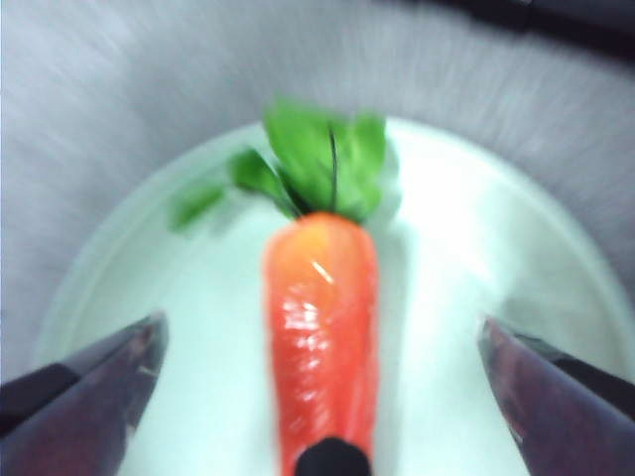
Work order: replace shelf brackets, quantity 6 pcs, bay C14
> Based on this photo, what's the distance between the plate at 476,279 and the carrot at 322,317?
2.7 inches.
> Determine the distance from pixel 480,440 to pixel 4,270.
8.7 inches.
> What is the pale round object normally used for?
It looks like a plate, which is normally used for holding or serving food.
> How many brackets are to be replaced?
The work order calls for 6 pcs.
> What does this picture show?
A blurry close-up of an orange-red carrot with green leaves on a pale plate, with dark gripper fingers at the edges.
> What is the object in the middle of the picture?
It is a carrot, probably a toy one, with a green leafy top.
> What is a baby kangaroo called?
A baby kangaroo is called a joey.
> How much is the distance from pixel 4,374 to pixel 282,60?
7.5 inches.
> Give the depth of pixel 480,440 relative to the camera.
6.0 inches.
